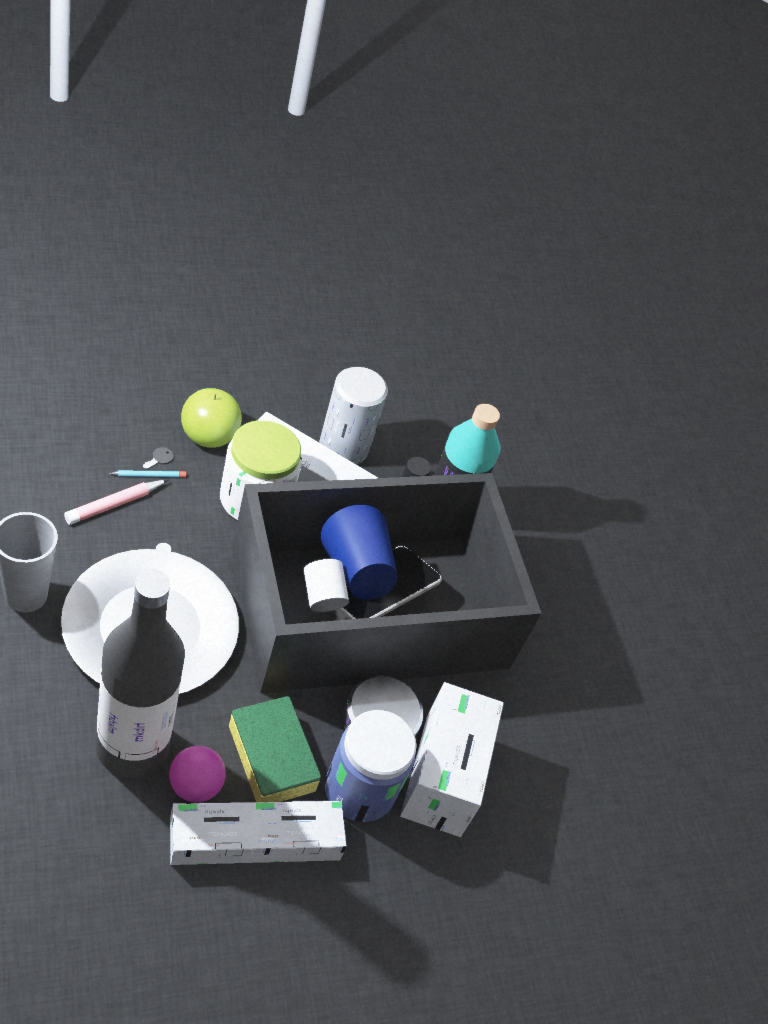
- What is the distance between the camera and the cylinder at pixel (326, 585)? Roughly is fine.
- The depth is 1.4 m.
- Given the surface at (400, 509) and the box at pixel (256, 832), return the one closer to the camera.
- That would be the box at pixel (256, 832).
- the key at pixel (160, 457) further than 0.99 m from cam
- yes
